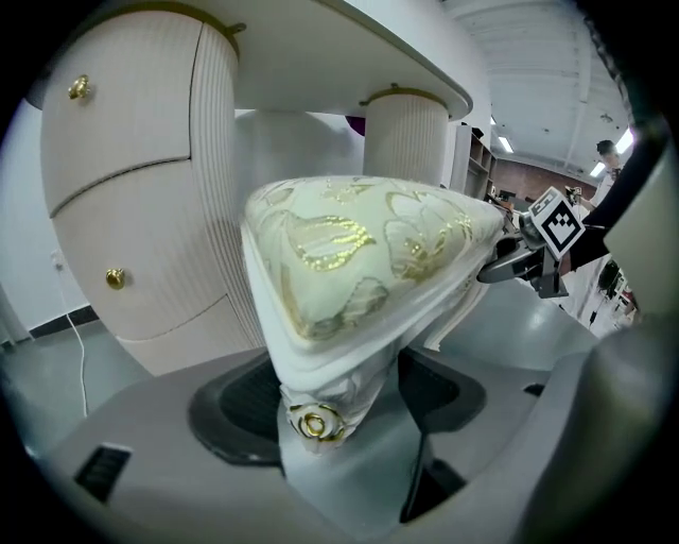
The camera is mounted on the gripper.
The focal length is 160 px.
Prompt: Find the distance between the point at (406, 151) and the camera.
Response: 0.375 m

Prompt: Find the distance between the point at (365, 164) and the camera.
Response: 0.483 m

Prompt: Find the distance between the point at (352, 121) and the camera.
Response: 0.561 m

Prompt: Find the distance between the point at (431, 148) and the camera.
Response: 0.361 m

